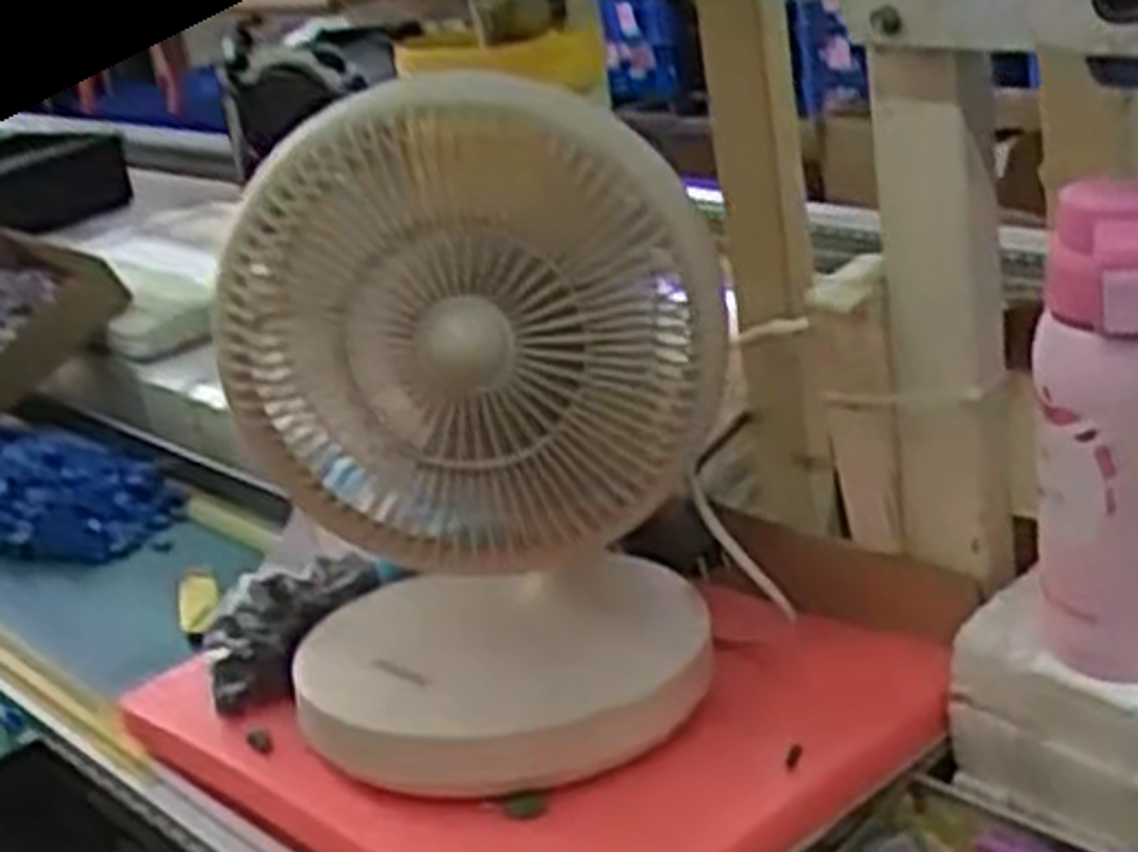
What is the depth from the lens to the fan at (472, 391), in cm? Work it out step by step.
Edge pixels: (472, 70), (472, 795)
Physical span across the line of sight: about 31.2 cm
Apparent span = 795 - 70 = 725 px
Focal length: about 1610 px
Distance from the camera = focal length * physical span / apparent span = 1610 * 31.2 / 725 = 69.3 cm
